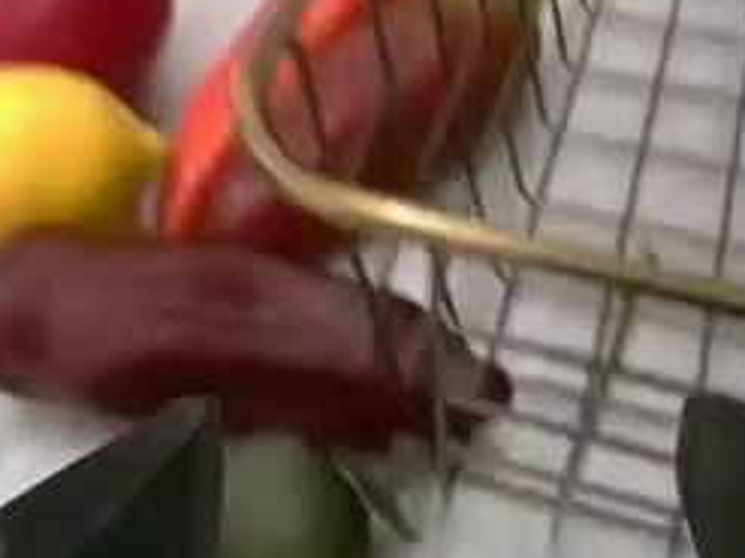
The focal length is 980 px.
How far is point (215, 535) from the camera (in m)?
0.102
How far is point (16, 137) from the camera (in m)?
0.235
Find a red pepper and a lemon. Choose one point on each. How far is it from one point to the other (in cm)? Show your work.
Red pepper: at (119, 327), depth ≈ 21.5 cm
Lemon: at (19, 149), depth ≈ 23.5 cm
Gap across the image ≈ 5.1 cm
Depth gap = 23.5 − 21.5 = 2.0 cm
Total distance = √(gap across the image² + depth gap²) = √(5.1² + 2.0²) = 5.5 cm
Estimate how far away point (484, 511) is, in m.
0.223
